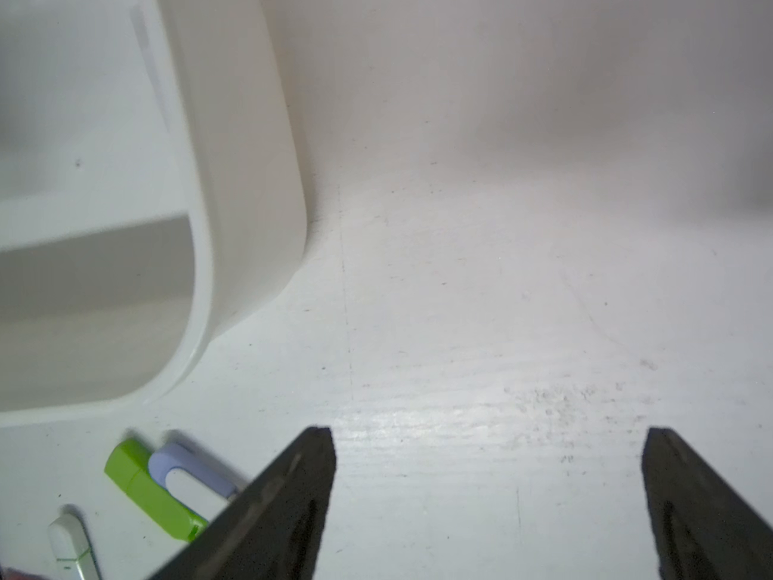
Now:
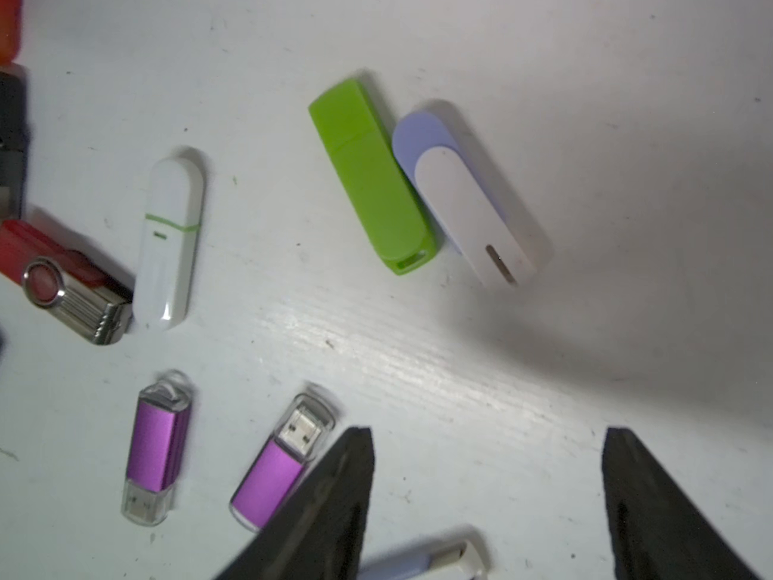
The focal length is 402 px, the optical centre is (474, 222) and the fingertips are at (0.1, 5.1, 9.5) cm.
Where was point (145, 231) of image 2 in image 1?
[59, 567]
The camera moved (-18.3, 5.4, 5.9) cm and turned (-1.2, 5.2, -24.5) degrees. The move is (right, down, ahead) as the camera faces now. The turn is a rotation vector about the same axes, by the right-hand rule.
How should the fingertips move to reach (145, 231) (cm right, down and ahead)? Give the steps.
Match in image 1: (59, 567)
Lens distortion: small
Corrected for the turn = (59, 567) rotated by (1.2, -5.2, 24.5) degrees = (-139, 362)
Disparity in x = -139 - 145 = -284 px
Pixels from centre = -139 - 474 = -613 px
Depth = (focal length * move right - pixels from centre * move ahead) / disparity = (402 * (-18.3) - (-613) * 5.9) / (-284) = (-7356.6 - (-3616.7)) / (-284) = -3739.9 / (-284) = 13.2 cm
Right of the camera = (x - centre x) * depth / focal length = (145 - 474) * 13.2 / 402 = -10.8 cm
Down from the camera = (y - centre y) * depth / focal length = (231 - 222) * 13.2 / 402 = 0.3 cm
Offset = (right, down, depth) - fingertips = (-10.8, 0.3, 13.2) - (0.1, 5.1, 9.5) = (-10.9, -4.8, 3.7) cm
Would closing now pinch that exact spot? no
